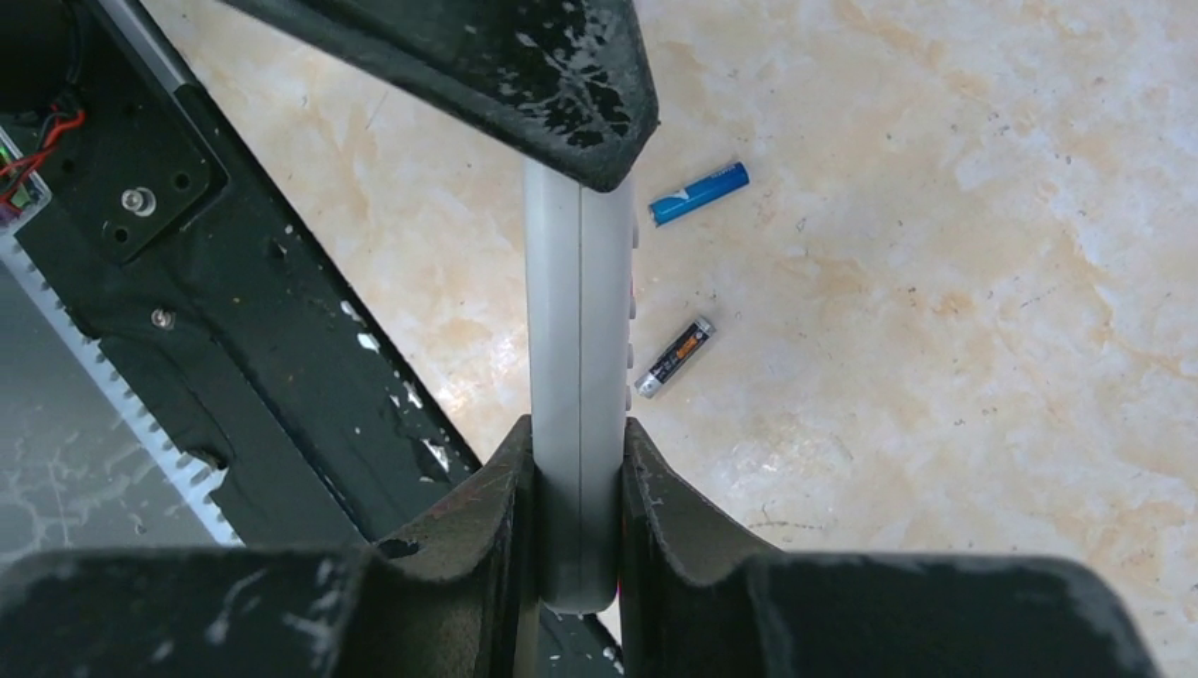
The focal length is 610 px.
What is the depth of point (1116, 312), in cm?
24.9
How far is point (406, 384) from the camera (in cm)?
28.3
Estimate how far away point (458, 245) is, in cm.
27.5
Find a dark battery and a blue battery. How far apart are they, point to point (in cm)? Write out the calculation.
Dark battery: pixel (701, 331), depth ≈ 25.9 cm
Blue battery: pixel (712, 187), depth ≈ 25.2 cm
Difference across the image ≈ 5.9 cm
Depth difference = 25.9 - 25.2 = 0.7 cm
Distance = √(difference across the image² + depth difference²) = √(5.9² + 0.7²) = 5.9 cm
